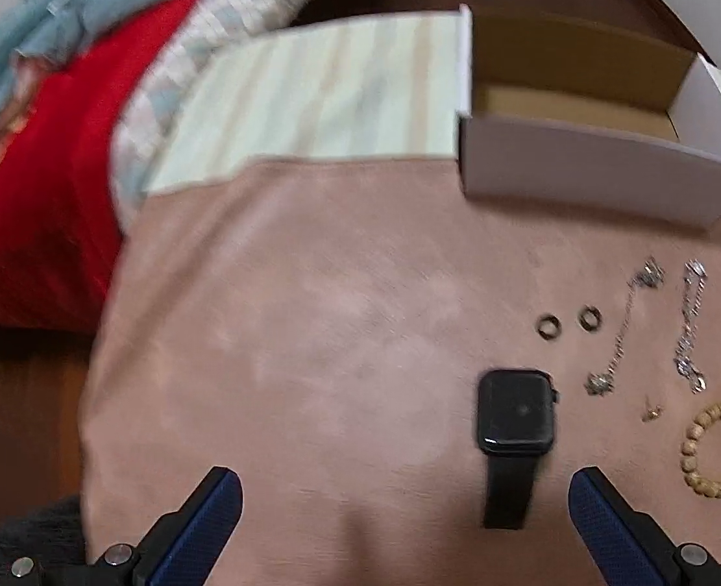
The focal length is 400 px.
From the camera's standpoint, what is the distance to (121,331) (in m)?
0.254

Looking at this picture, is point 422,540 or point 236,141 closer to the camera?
point 422,540

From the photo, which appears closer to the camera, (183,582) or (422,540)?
(183,582)

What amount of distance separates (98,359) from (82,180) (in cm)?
17.7

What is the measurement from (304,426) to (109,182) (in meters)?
0.287

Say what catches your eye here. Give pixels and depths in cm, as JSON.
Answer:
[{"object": "small earring", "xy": [652, 411], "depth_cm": 16.5}, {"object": "pink mat", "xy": [304, 335], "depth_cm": 22.5}, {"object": "open white cardboard box", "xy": [596, 173], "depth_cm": 19.3}, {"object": "black smartwatch", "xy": [514, 416], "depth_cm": 14.3}, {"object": "striped cloth", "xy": [323, 95], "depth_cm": 29.8}]

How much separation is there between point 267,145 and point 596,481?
295mm

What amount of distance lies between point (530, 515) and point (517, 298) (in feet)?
0.383

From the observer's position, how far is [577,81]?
245mm

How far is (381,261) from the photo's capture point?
233 mm

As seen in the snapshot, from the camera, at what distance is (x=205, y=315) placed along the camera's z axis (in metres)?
0.245

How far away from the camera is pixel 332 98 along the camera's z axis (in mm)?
291

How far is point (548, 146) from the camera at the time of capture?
0.187 metres

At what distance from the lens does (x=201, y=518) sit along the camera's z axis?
80 mm

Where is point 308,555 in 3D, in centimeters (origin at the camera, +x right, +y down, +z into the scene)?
(-3.2, 13.8, 17.8)

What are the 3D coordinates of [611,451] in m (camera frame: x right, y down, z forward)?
(0.130, 0.079, 0.165)

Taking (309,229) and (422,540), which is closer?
(422,540)

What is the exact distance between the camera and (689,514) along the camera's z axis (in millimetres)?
137
